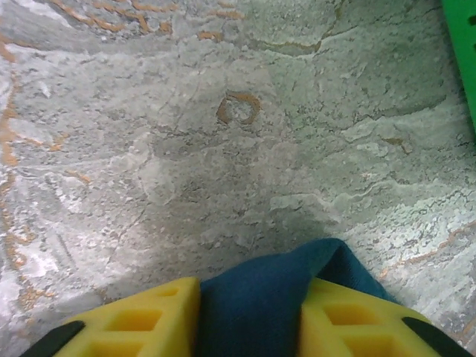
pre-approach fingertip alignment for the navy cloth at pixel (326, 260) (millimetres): right by 26, up by 10
